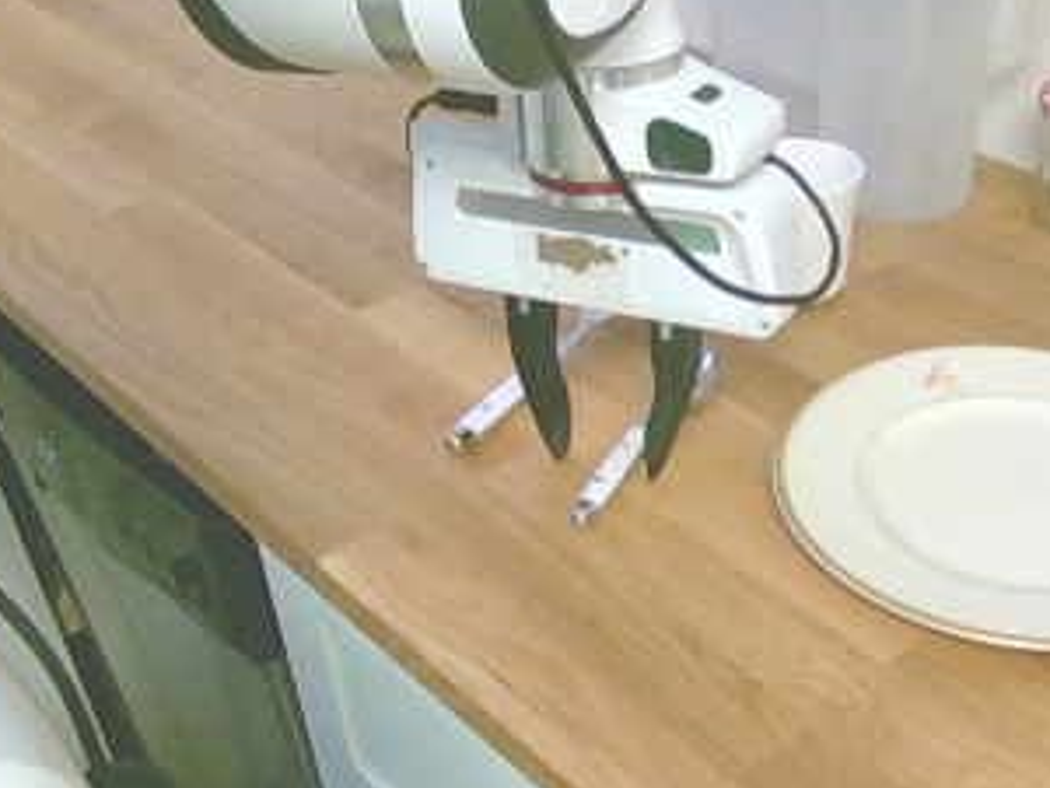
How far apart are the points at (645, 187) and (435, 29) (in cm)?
14.1
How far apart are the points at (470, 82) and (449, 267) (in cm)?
18.9
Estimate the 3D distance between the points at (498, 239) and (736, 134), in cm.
14.4
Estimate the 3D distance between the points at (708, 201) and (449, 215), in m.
0.15
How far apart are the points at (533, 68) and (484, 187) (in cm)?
16.5
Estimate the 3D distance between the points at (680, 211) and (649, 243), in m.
0.03
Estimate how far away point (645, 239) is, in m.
0.64
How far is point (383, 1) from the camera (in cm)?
49.5
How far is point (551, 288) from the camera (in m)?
0.68
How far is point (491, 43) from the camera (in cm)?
49.2
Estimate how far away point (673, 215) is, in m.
0.63
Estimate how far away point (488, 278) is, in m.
0.69
